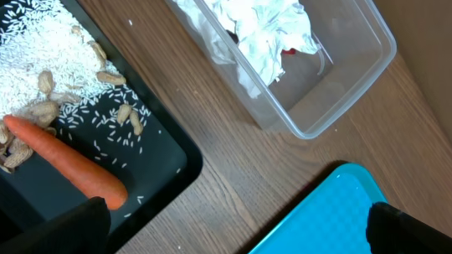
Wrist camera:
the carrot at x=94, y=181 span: 13.5 centimetres
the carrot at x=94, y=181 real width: 2.3 centimetres
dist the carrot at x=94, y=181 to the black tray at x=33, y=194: 6.5 centimetres
